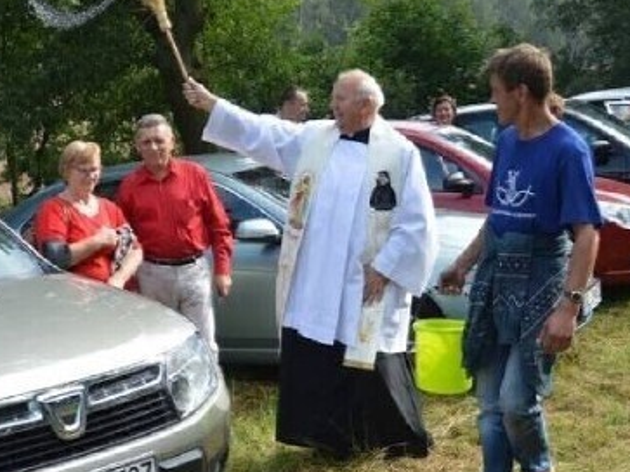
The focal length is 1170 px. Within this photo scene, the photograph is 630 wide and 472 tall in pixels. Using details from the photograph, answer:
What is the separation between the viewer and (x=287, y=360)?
220 inches

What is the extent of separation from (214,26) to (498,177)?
1633cm

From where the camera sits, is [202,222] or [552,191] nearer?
[552,191]

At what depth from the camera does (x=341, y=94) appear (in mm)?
5330

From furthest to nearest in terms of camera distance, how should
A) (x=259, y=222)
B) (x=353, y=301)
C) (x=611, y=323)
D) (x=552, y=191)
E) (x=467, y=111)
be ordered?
(x=467, y=111) > (x=611, y=323) > (x=259, y=222) > (x=353, y=301) > (x=552, y=191)

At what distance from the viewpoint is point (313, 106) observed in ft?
77.0

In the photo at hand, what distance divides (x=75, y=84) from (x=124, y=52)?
0.78 m

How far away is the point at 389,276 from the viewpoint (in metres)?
5.26

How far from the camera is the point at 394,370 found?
5709mm

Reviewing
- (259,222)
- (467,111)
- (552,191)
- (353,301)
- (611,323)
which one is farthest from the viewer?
(467,111)

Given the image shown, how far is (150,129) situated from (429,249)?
1551 mm

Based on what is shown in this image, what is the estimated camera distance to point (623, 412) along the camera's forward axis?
6363mm

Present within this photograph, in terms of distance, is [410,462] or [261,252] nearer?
[410,462]

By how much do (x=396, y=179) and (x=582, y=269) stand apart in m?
1.21

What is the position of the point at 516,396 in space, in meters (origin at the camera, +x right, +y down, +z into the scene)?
(0.76, 0.62, 4.61)

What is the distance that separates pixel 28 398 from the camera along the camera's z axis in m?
3.69

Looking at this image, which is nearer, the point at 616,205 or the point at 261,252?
the point at 261,252

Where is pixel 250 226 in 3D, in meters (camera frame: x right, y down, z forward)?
(-0.38, -0.06, 6.96)

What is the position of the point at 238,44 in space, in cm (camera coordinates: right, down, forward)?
(-137, -338, 2100)

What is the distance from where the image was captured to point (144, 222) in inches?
236

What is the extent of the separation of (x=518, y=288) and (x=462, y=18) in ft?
72.8

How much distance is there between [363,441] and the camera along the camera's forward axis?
229 inches

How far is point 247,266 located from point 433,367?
182 cm
